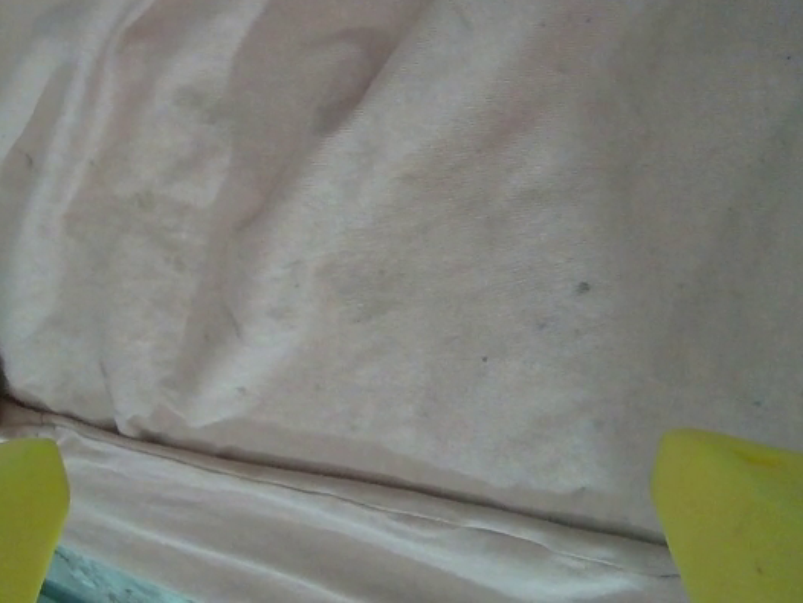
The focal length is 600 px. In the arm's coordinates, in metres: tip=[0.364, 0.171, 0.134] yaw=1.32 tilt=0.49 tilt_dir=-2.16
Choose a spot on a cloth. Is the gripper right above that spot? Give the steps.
Cloth: pixel (403, 179)
Going straight down, the gripper lands at: (518, 252)
Offset right in the image ≈ -0.039 m
Offset up in the image ≈ 0.021 m
Image right, in the arm's axes = (cos(yaw), sin(yaw)) = (cos(1.32), sin(1.32)) = (0.248, 0.969)
Image up, in the arm's axes = (-sin(yaw), cos(yaw)) = (-0.969, 0.248)
Move = offset right × image right + offset up × image up = -0.039 × (0.248, 0.969) + 0.021 × (-0.969, 0.248) = (-0.030, -0.033) m
Target = tip + move = (0.364, 0.171) + (-0.030, -0.033) = (0.334, 0.138) m
Length of the move = √((-0.030)² + (-0.033)²) = 0.045 m
Lined up (within 0.02 m)? 0.045 ≥ 0.02, so no
